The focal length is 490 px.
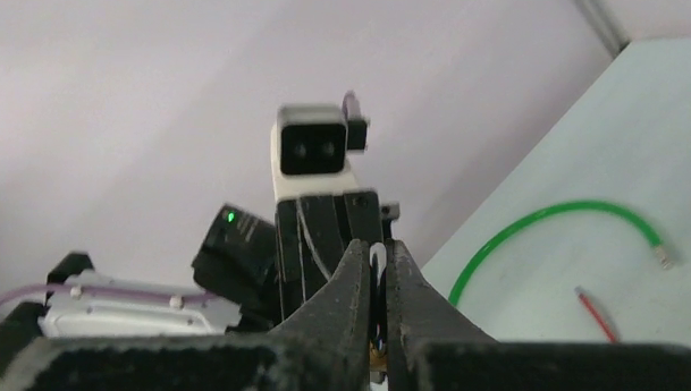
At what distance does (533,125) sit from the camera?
2.836ft

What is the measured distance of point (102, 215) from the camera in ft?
2.46

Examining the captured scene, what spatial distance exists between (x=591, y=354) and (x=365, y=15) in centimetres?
78.4

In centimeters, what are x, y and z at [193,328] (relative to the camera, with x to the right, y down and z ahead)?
(-12.6, 11.1, 41.7)

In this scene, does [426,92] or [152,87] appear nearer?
[152,87]

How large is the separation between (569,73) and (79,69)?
789 mm

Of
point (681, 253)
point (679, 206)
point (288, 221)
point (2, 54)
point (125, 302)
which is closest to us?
point (288, 221)

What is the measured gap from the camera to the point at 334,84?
2.543 ft

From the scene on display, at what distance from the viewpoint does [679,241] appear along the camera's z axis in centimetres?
47.4

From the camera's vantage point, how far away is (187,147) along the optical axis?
2.467 ft

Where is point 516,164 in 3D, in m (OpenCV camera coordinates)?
(0.315, -0.056, 0.875)

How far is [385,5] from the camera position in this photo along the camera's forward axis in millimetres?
762

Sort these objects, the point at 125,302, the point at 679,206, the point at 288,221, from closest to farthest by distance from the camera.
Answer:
the point at 288,221 < the point at 125,302 < the point at 679,206

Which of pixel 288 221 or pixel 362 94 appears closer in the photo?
pixel 288 221

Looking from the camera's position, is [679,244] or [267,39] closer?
[679,244]

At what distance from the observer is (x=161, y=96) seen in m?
0.73

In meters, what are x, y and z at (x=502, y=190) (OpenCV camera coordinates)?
(0.257, -0.007, 0.783)

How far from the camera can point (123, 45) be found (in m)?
0.70

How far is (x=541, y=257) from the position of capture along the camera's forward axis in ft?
2.00

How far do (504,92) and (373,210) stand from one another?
637mm

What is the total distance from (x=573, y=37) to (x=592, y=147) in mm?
272

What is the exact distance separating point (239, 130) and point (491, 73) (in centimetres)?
43.3

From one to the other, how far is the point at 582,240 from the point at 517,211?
0.15 metres
